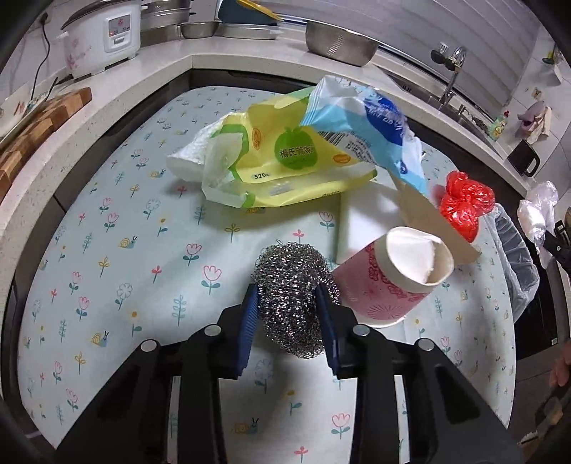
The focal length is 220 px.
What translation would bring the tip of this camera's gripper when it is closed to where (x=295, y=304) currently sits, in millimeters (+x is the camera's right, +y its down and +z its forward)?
(5, 0, -29)

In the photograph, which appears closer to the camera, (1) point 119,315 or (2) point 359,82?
(1) point 119,315

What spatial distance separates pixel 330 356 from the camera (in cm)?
6.9

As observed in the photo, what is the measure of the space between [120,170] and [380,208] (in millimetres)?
320

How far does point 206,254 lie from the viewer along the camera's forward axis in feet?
0.599

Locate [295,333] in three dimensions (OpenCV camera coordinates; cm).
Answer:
(0.4, 4.9, 9.8)

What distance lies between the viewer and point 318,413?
122mm

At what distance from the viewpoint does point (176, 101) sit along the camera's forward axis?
349 mm

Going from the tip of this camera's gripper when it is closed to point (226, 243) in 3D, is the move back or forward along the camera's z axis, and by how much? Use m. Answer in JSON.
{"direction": "forward", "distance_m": 0.062}

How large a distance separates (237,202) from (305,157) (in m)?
0.087

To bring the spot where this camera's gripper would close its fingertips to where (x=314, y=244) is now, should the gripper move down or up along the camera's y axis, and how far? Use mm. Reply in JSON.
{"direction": "up", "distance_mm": 22}

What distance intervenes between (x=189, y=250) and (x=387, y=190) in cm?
21.4

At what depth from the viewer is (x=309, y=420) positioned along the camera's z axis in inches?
4.65

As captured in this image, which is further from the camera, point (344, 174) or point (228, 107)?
point (228, 107)

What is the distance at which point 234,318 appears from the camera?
0.275 ft

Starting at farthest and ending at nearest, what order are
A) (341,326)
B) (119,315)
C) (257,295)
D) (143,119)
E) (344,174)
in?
(143,119) > (344,174) > (119,315) > (257,295) > (341,326)

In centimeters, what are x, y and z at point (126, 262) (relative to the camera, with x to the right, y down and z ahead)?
(-14.7, 2.8, 16.1)

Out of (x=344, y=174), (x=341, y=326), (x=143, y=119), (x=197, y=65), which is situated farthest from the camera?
(x=197, y=65)

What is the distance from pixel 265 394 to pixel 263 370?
0.019 m

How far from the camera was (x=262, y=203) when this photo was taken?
16.3 cm

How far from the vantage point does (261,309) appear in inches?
4.03

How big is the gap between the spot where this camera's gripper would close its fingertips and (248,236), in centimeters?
8.3

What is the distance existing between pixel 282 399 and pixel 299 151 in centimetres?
21.7

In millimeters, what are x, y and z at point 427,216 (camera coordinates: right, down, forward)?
(116, -12, 153)

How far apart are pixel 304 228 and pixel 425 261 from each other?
12.1cm

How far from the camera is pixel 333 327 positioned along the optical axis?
0.078 meters

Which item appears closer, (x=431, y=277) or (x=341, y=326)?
(x=341, y=326)
